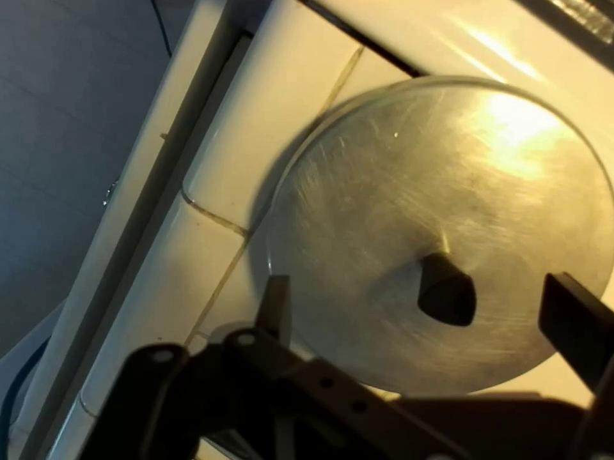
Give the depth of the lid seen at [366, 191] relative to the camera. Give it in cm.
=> around 19.6 cm
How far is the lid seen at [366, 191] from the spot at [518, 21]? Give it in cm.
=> around 9.5 cm
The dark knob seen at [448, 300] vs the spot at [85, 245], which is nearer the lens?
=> the dark knob seen at [448, 300]
